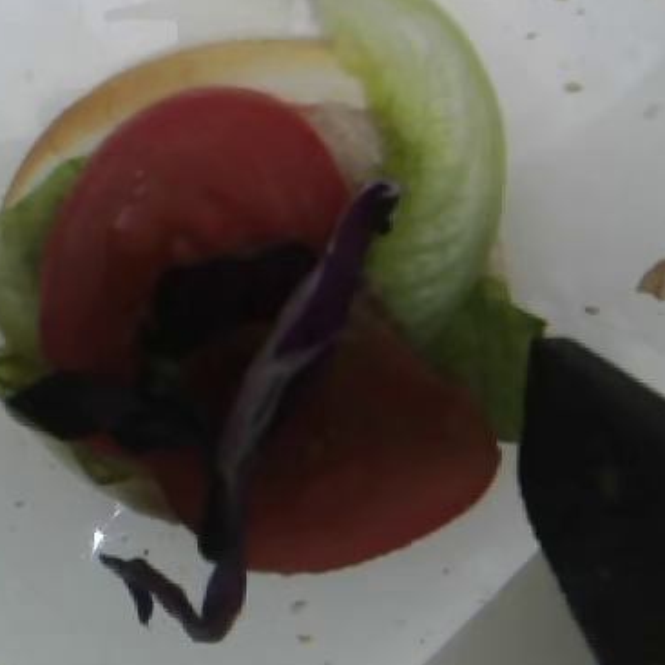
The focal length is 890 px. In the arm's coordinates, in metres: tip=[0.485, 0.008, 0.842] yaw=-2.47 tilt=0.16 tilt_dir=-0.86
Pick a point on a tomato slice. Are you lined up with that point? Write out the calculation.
Tomato slice: pixel (214, 171)
Where the gripper would land: (246, 391)
Error right in the image ~ -0.005 m
Error up in the image ~ 0.028 m
Image right, in the arm's axes = (cos(yaw), sin(yaw)) = (cos(-2.47), sin(-2.47)) = (-0.783, -0.622)
Image up, in the arm's axes = (-sin(yaw), cos(yaw)) = (0.622, -0.783)
Move = error right * image right + error up * image up = -0.005 * (-0.783, -0.622) + 0.028 * (0.622, -0.783) = (0.021, -0.019) m
New position = tip + move = (0.485, 0.008) + (0.021, -0.019) = (0.506, -0.011) m
Length of the move = sqrt(0.021**2 + (-0.019)**2) = 0.028 m
Lined up (within 0.02 m)? 0.028 >= 0.02, so no
